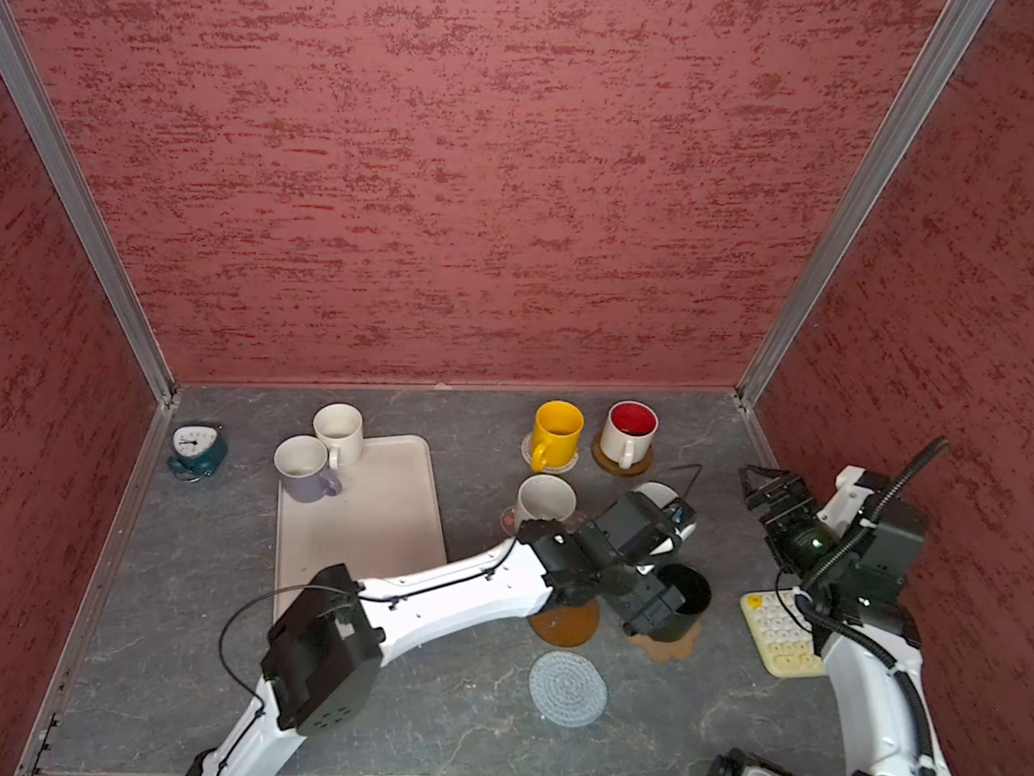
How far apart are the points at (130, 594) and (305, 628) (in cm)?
57.7
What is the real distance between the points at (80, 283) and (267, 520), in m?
0.49
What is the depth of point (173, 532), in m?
1.04
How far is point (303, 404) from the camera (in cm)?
122.5
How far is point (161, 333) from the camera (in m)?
1.18
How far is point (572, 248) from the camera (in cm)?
101.6
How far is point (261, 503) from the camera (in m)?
1.07
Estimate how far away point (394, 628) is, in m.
0.51
